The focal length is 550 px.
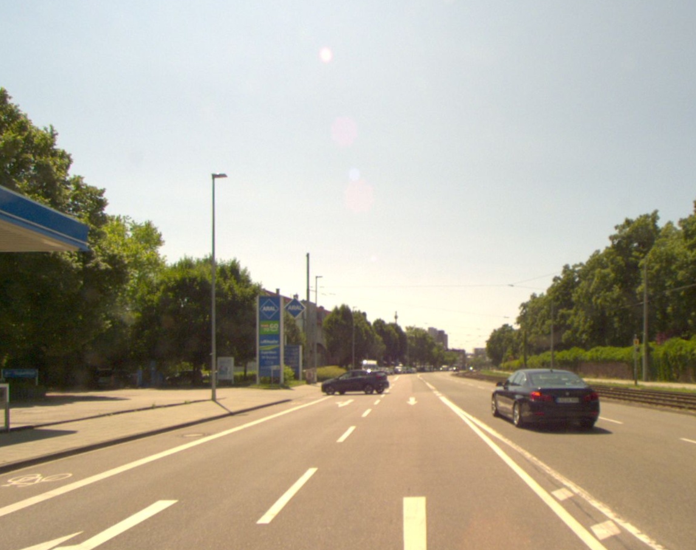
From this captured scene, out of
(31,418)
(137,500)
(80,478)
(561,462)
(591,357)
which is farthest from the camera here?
(591,357)

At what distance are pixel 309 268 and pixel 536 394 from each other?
3655 cm

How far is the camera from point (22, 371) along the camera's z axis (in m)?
41.7

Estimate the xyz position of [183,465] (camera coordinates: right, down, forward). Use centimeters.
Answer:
(-288, 341, 975)

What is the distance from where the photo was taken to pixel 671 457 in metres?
8.32

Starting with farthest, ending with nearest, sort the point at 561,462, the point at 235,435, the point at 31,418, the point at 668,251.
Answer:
1. the point at 668,251
2. the point at 31,418
3. the point at 235,435
4. the point at 561,462

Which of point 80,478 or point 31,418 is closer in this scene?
point 80,478

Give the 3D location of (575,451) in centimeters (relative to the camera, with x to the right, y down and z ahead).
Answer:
(402, 307, 900)

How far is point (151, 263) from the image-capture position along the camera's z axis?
53.3 m

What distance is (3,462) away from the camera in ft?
32.5

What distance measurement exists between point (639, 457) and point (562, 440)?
2103 mm

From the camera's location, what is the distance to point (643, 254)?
177ft

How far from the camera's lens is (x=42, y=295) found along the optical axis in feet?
95.9

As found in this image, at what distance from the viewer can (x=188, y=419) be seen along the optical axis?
17506 mm

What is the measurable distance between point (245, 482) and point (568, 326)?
7453 cm

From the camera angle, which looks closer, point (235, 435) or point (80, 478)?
point (80, 478)

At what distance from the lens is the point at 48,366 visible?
4784 cm

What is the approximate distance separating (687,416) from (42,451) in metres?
16.1

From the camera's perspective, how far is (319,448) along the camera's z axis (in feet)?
36.6

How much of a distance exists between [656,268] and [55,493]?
156 ft

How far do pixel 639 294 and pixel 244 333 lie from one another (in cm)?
3433

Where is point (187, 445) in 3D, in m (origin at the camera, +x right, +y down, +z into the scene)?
(-3.58, 3.89, 12.48)

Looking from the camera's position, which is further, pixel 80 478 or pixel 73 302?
pixel 73 302
